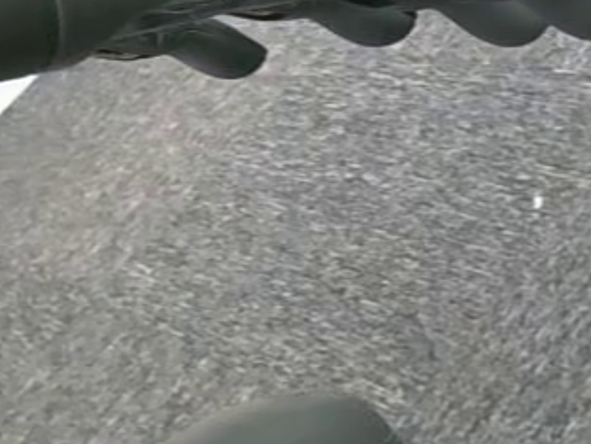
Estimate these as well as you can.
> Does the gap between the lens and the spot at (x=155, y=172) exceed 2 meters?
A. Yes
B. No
B
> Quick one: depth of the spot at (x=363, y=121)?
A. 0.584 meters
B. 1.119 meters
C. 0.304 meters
B
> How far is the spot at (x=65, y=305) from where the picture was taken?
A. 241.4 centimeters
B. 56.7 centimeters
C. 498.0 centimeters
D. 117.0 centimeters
D
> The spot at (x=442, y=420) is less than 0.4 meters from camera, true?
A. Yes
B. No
B
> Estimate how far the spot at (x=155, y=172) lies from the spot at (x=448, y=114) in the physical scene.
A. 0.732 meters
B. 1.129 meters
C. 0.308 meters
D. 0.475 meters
D
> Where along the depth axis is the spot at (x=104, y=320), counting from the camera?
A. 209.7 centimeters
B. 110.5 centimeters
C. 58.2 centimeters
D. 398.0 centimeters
B
